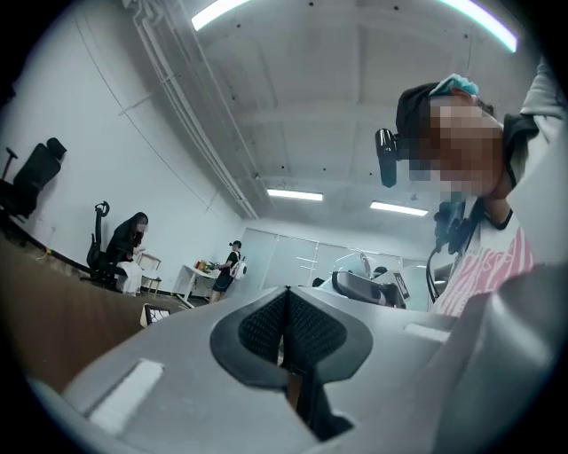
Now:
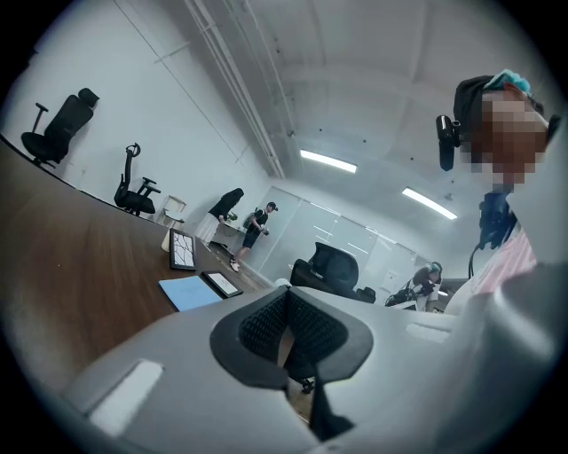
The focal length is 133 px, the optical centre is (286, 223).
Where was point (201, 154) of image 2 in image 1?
[170, 207]
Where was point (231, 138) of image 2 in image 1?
[198, 188]
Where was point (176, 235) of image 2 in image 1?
[152, 311]
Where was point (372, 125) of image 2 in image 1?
[328, 153]
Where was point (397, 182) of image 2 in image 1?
[362, 198]
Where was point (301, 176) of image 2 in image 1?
[273, 214]
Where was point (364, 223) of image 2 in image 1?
[343, 244]
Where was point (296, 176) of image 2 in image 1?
[269, 215]
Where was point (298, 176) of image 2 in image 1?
[270, 213]
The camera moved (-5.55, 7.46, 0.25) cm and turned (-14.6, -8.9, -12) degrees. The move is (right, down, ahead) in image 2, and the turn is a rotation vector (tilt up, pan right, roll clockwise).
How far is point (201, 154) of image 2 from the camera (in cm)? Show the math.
Same point in image 1: (170, 207)
Lens distortion: too large to triangulate
Depth ≈ 209.4 cm
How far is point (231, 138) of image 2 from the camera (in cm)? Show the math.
Same point in image 1: (198, 188)
Lens distortion: too large to triangulate
Depth ≈ 246.0 cm
